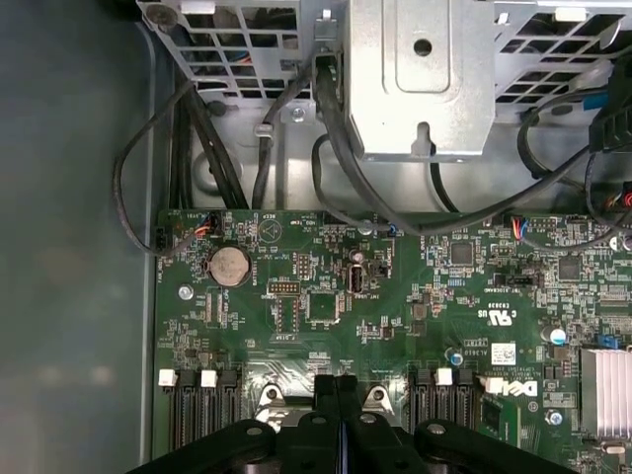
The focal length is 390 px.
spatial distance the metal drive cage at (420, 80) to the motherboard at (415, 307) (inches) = 4.6
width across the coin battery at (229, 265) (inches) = 0.8
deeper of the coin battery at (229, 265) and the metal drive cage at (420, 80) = coin battery
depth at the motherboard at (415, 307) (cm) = 20.5
